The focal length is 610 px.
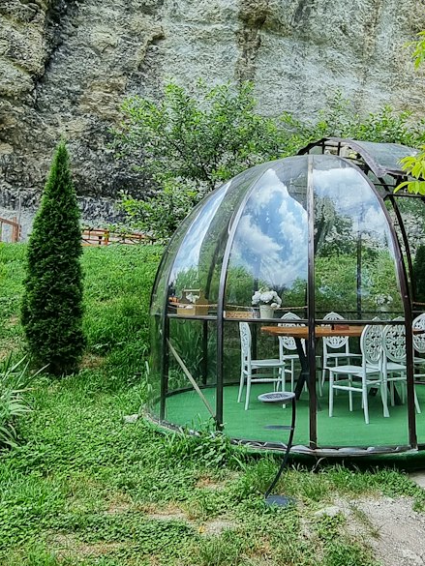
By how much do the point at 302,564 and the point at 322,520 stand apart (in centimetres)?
55

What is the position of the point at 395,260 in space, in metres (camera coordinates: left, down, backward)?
(-1.67, -0.23, -5.56)

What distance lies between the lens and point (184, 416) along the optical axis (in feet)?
22.4

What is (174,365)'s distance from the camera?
7156 millimetres

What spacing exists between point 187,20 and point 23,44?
4709mm

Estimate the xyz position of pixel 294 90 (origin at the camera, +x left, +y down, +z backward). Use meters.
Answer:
(-2.56, -6.05, -18.34)

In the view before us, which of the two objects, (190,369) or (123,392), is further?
(123,392)

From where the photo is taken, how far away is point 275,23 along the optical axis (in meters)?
17.7

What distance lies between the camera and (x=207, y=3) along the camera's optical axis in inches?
672

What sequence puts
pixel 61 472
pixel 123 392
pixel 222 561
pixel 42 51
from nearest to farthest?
1. pixel 222 561
2. pixel 61 472
3. pixel 123 392
4. pixel 42 51

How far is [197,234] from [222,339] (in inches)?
60.0

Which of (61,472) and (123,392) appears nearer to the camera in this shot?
(61,472)

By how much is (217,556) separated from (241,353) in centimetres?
324

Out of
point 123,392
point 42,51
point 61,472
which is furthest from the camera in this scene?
point 42,51

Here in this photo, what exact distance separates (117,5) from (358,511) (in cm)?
1593

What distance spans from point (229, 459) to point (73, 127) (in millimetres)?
13559

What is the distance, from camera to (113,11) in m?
16.8

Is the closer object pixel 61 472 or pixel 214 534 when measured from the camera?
pixel 214 534

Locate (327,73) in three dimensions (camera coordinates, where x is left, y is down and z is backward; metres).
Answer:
(-3.70, -6.79, -18.84)

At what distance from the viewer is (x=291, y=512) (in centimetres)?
467

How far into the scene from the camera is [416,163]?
4385 millimetres

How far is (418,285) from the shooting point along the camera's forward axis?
26.2 feet

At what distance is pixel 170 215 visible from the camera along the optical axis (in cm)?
1027
